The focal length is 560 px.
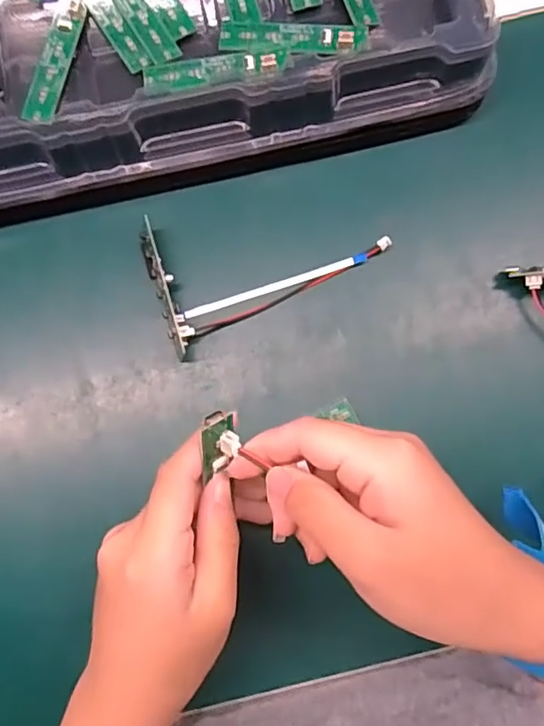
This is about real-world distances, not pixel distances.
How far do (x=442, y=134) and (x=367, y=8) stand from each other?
0.272 feet

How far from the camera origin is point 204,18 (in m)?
0.325

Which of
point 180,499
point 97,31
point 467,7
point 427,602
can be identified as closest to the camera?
point 427,602

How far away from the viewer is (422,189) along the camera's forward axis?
1.109 ft

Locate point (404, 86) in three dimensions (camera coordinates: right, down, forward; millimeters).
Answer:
(73, -153, 310)

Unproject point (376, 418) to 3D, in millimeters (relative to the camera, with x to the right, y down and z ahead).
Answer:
(60, 32, 323)

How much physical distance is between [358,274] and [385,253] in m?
0.021

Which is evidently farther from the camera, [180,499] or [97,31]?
[97,31]

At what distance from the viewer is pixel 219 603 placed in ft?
0.754

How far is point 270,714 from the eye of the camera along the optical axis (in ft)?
0.916

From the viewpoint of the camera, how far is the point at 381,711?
25.9 centimetres

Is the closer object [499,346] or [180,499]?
[180,499]

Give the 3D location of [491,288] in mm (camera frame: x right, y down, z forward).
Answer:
(129, -44, 329)

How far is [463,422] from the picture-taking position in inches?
12.62

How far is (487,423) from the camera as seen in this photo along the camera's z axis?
31.9cm

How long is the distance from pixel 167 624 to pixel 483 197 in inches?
11.35

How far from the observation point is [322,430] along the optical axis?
221 millimetres

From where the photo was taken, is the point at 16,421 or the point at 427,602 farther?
the point at 16,421

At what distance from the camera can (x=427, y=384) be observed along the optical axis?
0.323 metres

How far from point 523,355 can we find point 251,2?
25.7 cm

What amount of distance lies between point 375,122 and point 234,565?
0.834 feet

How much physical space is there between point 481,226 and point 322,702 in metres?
0.277

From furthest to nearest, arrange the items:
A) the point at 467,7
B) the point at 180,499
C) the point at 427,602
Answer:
the point at 467,7, the point at 180,499, the point at 427,602
